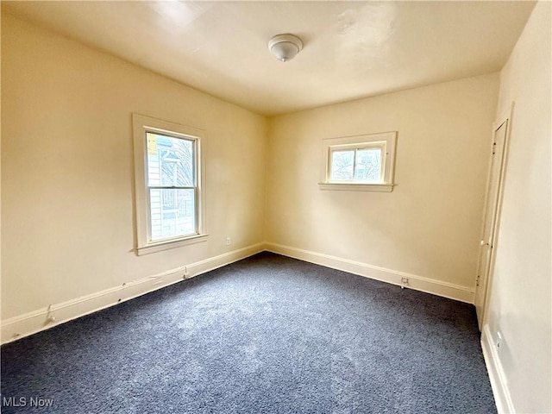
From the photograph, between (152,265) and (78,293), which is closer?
(78,293)

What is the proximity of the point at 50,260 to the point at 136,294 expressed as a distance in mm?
893

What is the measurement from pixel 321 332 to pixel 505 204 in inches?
70.9

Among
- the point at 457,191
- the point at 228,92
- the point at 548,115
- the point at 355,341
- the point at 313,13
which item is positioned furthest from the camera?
the point at 228,92

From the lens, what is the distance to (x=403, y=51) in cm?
207

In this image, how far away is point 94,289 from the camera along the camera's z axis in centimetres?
230

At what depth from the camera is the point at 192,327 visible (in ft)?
6.89

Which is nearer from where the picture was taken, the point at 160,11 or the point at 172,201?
the point at 160,11

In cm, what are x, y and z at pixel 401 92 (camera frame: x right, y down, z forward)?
(160, -146, 294)

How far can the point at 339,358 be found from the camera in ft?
5.79

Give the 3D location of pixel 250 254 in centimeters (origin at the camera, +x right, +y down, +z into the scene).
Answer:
(-47, 86, 422)

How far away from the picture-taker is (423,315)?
2.37 metres

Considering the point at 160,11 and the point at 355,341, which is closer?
the point at 160,11

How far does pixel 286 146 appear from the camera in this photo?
13.3 ft

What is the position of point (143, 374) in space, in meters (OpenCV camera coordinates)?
(-0.90, 1.14, 1.56)

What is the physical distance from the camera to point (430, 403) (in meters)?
1.41

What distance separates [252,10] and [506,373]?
9.39 ft

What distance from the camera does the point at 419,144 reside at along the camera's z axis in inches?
112

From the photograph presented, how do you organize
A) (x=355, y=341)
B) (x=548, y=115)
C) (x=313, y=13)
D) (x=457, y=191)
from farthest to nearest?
1. (x=457, y=191)
2. (x=355, y=341)
3. (x=313, y=13)
4. (x=548, y=115)

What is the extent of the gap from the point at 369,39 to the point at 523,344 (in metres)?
2.30

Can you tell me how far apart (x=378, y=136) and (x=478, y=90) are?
107 centimetres

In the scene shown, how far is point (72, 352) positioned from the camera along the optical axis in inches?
68.9

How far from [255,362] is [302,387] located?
0.38m
